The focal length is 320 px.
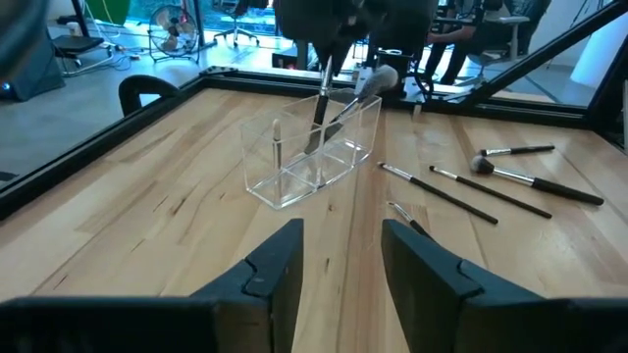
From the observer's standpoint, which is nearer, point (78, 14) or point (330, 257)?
point (330, 257)

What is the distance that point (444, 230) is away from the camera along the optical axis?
318 mm

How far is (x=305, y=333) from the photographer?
0.222m

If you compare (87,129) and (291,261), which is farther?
(87,129)

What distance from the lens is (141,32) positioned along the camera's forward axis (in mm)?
4231

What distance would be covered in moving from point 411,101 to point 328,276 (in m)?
0.416

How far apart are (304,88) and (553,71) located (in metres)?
4.494

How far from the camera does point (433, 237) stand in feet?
1.012

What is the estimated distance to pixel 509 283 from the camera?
0.064 metres

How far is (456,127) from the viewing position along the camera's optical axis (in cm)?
53.4

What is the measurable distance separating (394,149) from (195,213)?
0.284 metres

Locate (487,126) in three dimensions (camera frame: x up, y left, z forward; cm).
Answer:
(9.0, -29.4, 54.3)

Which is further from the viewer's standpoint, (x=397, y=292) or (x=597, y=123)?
(x=597, y=123)

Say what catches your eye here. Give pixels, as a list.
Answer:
- clear holder (293, 181)

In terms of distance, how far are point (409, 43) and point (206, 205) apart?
412 millimetres

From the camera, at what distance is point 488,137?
506 millimetres

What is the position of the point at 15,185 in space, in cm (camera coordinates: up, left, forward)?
(-0.6, 30.6, 32.0)

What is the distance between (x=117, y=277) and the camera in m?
0.252
